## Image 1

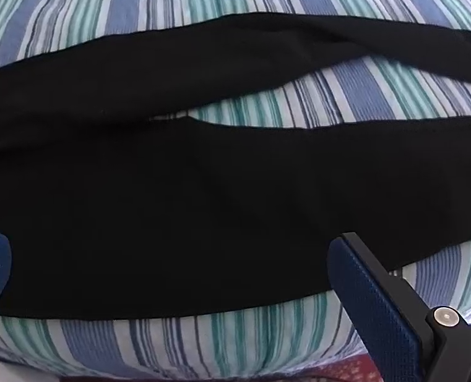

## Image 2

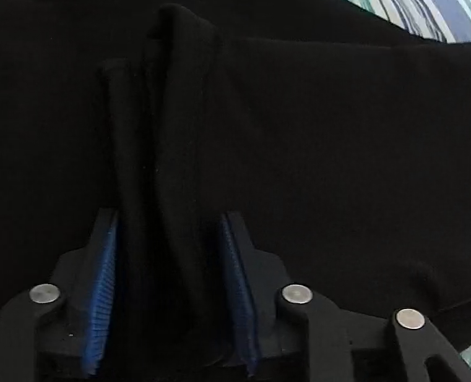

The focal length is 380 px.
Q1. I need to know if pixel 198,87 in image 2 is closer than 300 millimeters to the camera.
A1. Yes

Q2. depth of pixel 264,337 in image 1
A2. ~318 millimeters

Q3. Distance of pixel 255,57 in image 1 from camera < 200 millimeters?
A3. No

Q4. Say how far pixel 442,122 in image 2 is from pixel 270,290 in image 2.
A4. ~153 millimeters

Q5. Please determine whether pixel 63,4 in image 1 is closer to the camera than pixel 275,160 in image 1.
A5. No

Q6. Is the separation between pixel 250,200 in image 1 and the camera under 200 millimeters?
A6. No

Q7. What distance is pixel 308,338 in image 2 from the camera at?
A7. ~72 millimeters

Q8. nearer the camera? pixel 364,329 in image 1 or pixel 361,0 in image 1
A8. Pixel 364,329 in image 1

